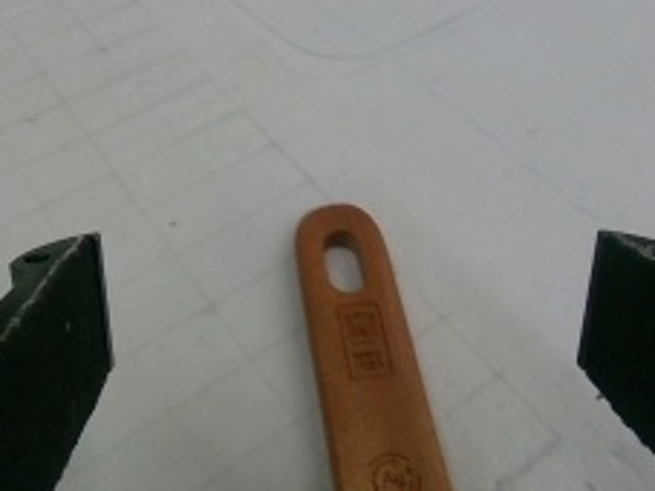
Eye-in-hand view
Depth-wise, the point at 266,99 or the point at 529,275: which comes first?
point at 529,275

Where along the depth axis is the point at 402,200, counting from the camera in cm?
19.0

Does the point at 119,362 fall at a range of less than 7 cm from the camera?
nope

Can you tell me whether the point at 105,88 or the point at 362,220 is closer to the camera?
point at 362,220

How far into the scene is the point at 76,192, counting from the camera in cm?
18.6

